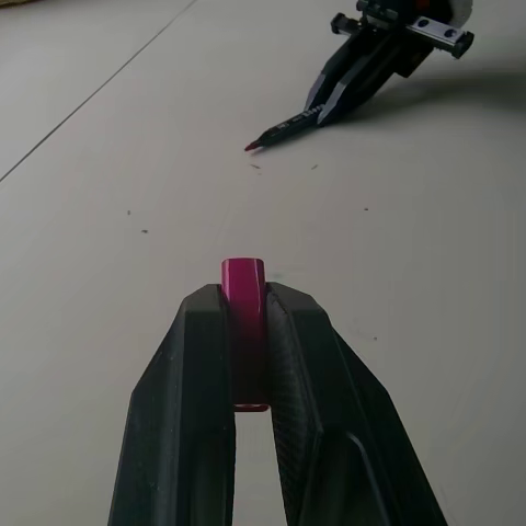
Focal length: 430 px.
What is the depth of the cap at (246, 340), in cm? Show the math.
Actual size ≈ 3.3 cm
Endpoints: (241, 258), (251, 410)
Apparent size = √((251 − 241)² + (410 − 258)²) = 152 px
Depth = focal length × actual size ÷ apparent size = 430 × 3.3 ÷ 152 = 9.3 cm
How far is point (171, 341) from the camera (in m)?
0.075
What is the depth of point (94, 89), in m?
0.386
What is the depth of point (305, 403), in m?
0.064
